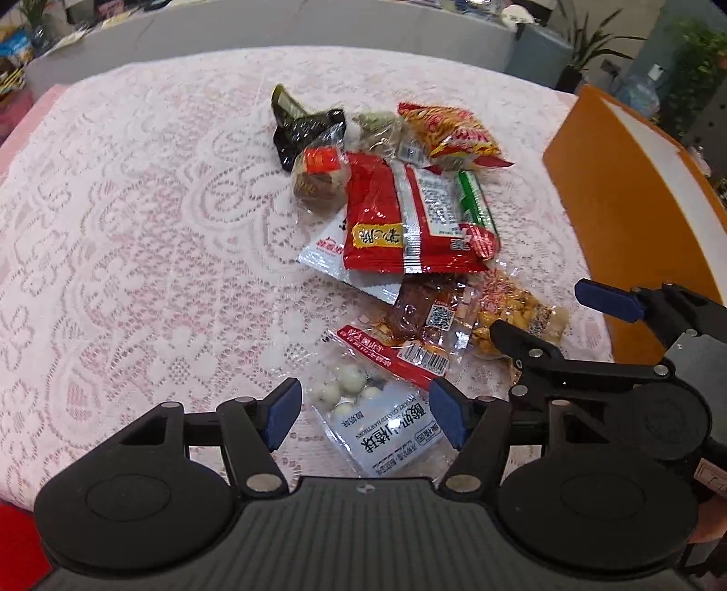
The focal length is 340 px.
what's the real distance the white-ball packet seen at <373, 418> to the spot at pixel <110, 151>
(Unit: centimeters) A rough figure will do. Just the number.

37

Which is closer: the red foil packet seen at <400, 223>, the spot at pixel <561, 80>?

red foil packet seen at <400, 223>

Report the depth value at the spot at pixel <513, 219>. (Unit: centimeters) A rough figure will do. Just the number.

28

